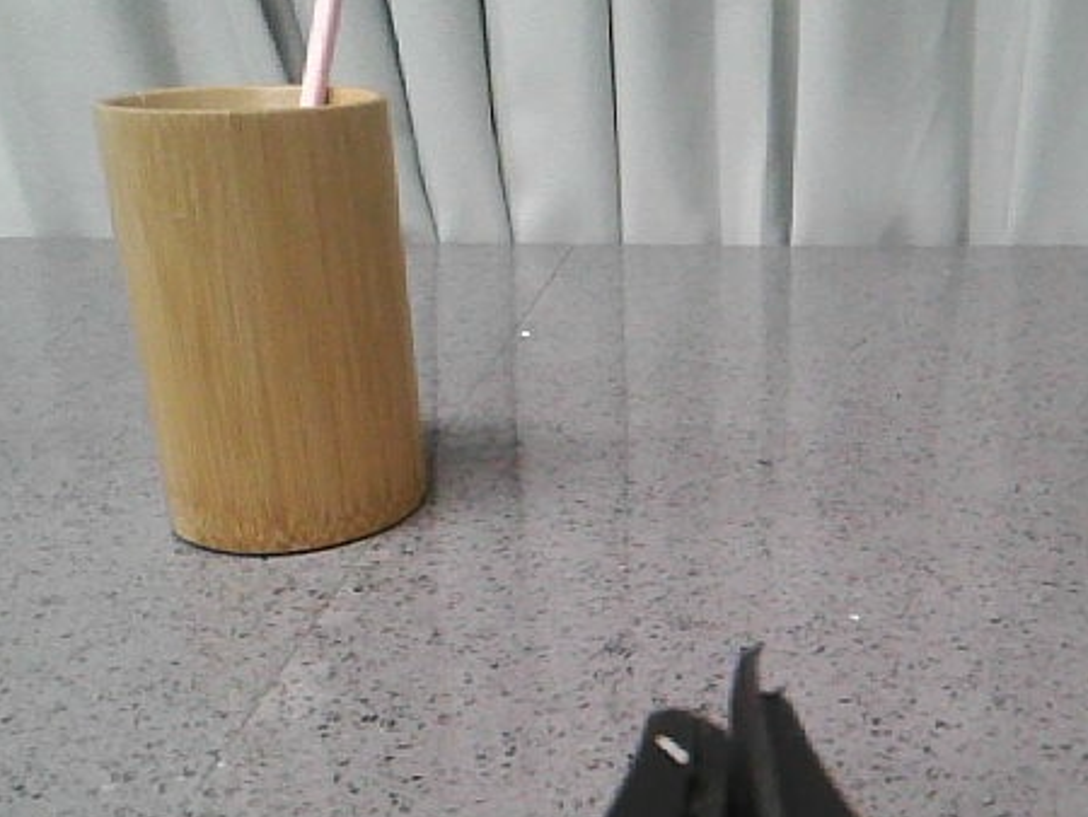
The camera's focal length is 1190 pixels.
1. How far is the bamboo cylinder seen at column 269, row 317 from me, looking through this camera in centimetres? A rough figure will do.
Approx. 34 cm
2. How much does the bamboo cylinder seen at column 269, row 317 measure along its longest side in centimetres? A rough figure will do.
Approx. 15 cm
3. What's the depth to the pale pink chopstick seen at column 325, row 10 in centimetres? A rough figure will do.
Approx. 38 cm
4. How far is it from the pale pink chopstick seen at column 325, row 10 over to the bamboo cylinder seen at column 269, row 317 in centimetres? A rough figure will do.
Approx. 11 cm
